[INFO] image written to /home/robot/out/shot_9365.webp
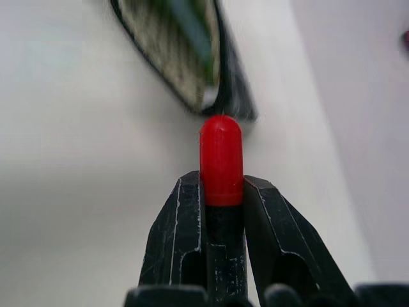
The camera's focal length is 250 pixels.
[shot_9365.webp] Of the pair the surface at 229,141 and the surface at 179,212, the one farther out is the surface at 229,141.
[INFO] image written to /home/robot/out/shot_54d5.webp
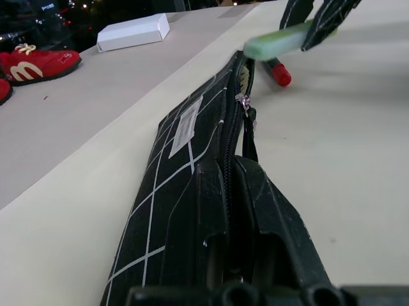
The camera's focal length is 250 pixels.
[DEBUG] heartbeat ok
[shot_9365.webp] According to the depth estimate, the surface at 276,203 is 7.3 centimeters from the camera.
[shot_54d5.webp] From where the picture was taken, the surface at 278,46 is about 21.1 centimeters away.
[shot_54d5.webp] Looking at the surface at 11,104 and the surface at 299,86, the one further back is the surface at 11,104.
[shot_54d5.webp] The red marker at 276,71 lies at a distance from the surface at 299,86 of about 3.3 centimeters.
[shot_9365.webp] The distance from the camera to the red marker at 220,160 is 9.1 centimeters.
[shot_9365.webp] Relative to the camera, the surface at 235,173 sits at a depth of 9.1 centimeters.
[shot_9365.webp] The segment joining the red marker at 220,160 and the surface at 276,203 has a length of 2.6 centimeters.
